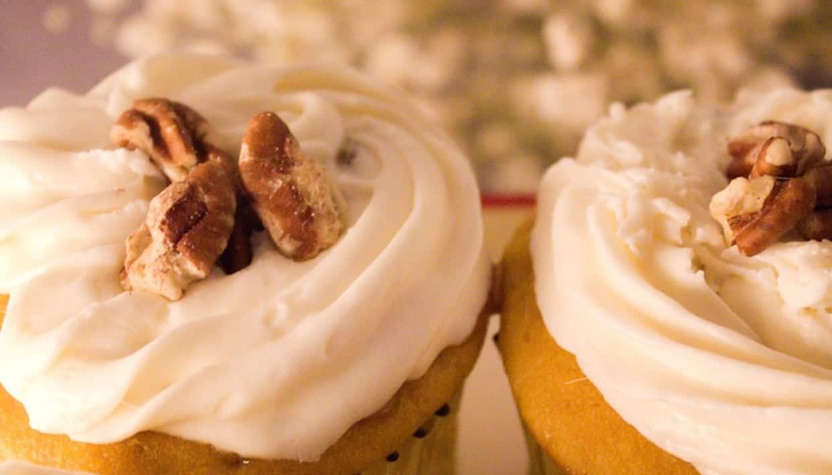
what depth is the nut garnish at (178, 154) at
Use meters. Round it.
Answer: The camera is 0.15 m from the nut garnish at (178, 154).
